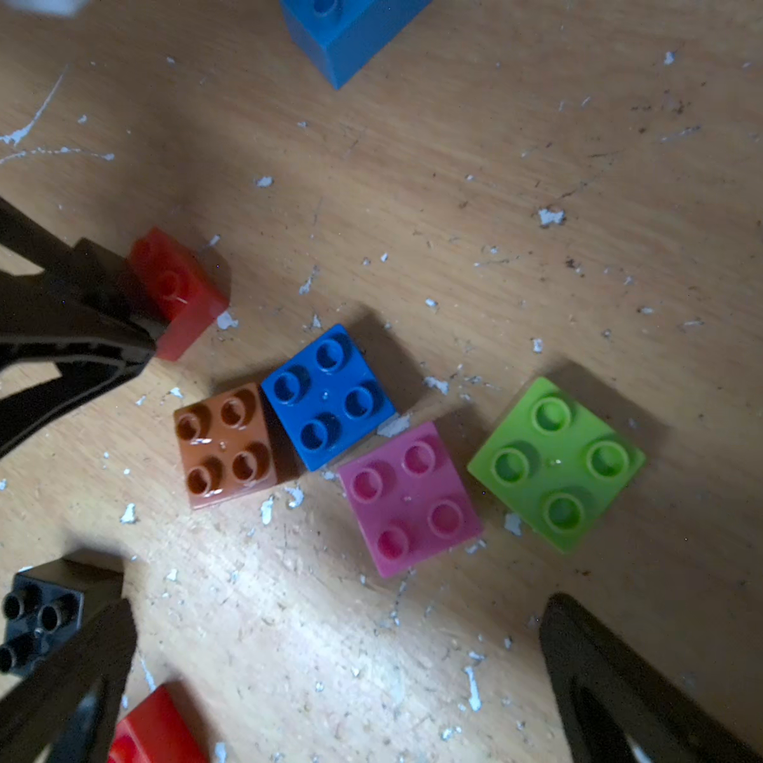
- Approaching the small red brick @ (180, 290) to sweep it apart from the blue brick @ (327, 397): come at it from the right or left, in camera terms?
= right
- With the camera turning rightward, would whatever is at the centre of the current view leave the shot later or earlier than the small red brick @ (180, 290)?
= later
